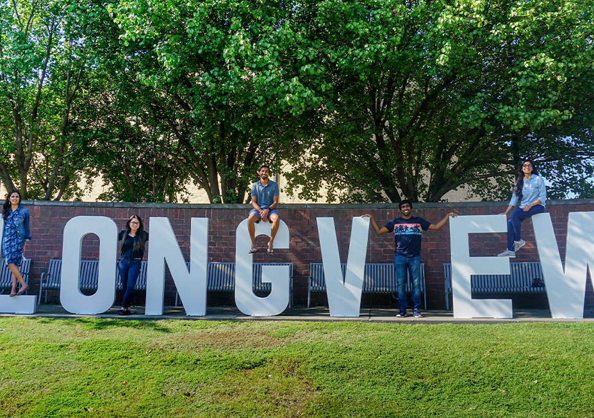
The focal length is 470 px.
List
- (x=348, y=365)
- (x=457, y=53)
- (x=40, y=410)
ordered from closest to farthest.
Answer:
(x=40, y=410), (x=348, y=365), (x=457, y=53)

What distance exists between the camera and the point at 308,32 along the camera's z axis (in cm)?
1011

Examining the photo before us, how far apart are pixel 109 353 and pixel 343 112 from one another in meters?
8.15

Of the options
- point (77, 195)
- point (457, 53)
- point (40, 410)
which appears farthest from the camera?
point (77, 195)

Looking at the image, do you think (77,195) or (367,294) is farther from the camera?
(77,195)

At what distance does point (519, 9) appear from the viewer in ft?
28.5

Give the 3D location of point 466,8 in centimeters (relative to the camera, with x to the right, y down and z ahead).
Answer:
(341, -402, 937)

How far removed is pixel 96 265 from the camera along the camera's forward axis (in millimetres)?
9814

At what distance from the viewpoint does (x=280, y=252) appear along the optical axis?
9788 millimetres

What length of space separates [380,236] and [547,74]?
4411 mm

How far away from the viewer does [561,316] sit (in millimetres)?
7161

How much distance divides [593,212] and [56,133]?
13.9 metres

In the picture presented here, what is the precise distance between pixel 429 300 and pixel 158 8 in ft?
25.4

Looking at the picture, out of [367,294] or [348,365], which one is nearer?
[348,365]

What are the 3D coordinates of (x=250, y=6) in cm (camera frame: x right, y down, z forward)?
(-95, -413, 958)

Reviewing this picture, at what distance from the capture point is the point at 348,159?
44.7 feet

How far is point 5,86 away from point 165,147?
4.14 m

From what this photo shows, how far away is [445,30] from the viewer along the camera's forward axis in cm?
904

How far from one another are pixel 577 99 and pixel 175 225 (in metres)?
9.22

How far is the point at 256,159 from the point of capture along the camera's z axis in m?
14.3

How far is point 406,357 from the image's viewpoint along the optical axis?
16.8 ft

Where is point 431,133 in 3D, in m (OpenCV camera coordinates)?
(3.68, -2.06, 12.77)

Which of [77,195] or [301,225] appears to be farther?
[77,195]
